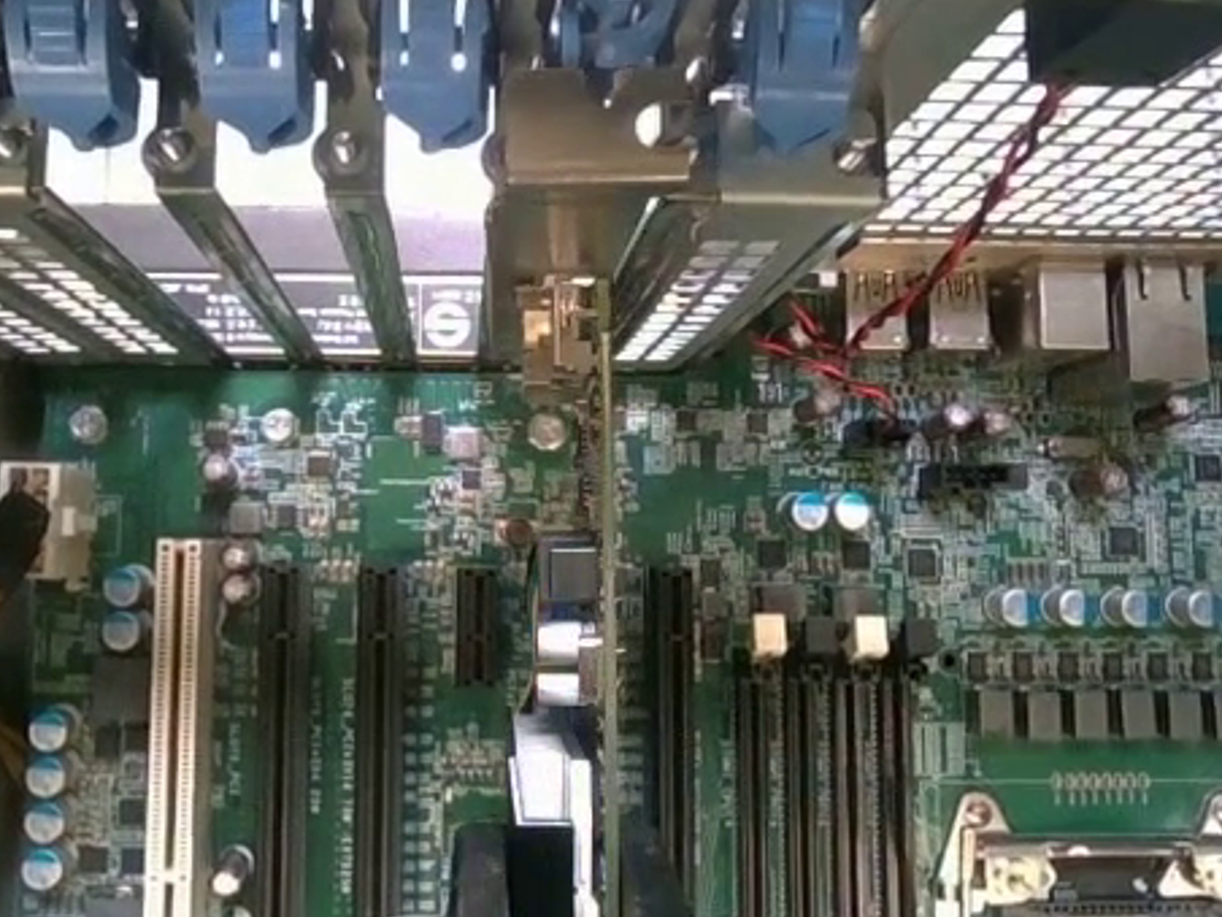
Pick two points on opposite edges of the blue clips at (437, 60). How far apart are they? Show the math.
Real size ≈ 1.2 cm
Opposite edges: (383, 59), (491, 61)
Size in the image = sqrt((491 - 383)^2 + (61 - 59)^2) = 108 px
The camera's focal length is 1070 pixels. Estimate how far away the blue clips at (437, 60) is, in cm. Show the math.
Distance = focal length * real size / size in the image = 1070 * 1.2 / 108 = 11.9 cm
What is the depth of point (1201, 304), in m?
0.21
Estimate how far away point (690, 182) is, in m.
0.13
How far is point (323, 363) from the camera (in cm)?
23.3
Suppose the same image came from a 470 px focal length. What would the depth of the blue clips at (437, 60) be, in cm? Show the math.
Distance = focal length * real size / size in the image = 470 * 1.2 / 108 = 5.2 cm
